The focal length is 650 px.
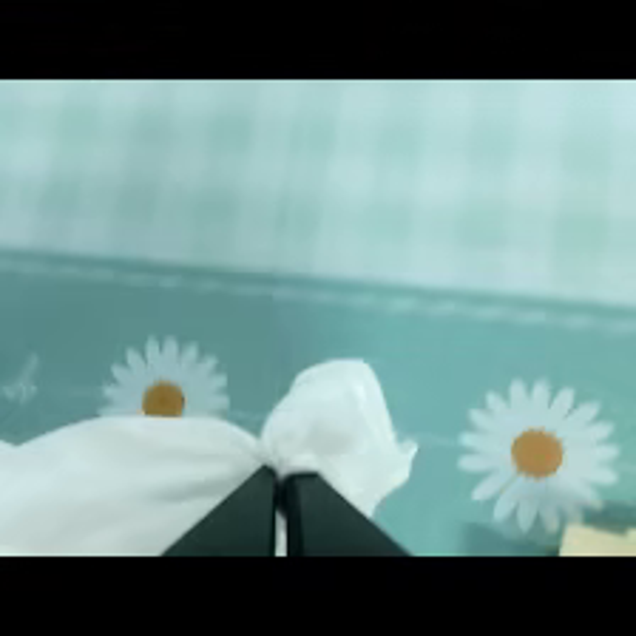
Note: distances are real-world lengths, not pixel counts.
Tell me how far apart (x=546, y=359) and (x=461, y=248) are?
116 mm

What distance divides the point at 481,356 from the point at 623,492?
0.489 feet

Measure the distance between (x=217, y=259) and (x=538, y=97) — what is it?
313 millimetres

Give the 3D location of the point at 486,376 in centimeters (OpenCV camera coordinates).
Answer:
(17.4, 1.9, 53.6)

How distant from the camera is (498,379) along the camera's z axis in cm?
53.3

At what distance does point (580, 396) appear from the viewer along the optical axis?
1.712 ft

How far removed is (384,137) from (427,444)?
27.4 cm

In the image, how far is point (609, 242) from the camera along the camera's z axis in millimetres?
536

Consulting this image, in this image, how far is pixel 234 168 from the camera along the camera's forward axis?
0.602 m

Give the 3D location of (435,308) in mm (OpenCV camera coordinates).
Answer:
(136, -39, 552)

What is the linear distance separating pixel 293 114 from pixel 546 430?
0.355 meters

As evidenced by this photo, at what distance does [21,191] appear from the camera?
2.078 ft

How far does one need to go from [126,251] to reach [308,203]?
0.573 feet

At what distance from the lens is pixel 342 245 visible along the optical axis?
0.575 meters

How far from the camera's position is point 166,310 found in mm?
594

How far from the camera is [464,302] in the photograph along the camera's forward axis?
1.802 ft

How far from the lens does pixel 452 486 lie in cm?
52.8

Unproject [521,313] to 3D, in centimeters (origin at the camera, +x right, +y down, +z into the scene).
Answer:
(20.3, -3.3, 53.9)
